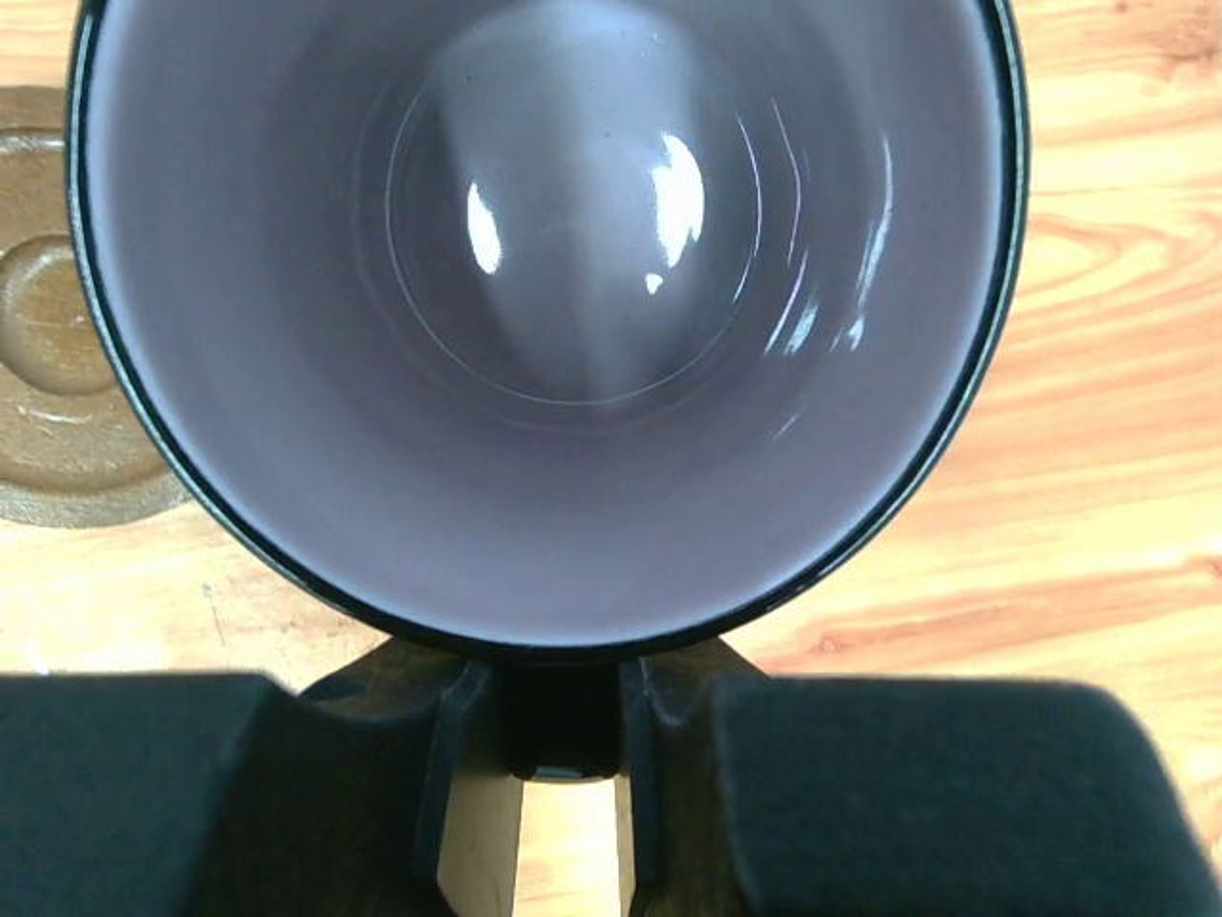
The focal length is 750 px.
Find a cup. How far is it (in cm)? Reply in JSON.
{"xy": [554, 323], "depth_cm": 13.4}
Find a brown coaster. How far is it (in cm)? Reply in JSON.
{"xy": [83, 467], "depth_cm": 19.2}
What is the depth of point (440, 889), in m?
0.064
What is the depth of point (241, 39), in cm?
8.1
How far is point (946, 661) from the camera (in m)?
0.242
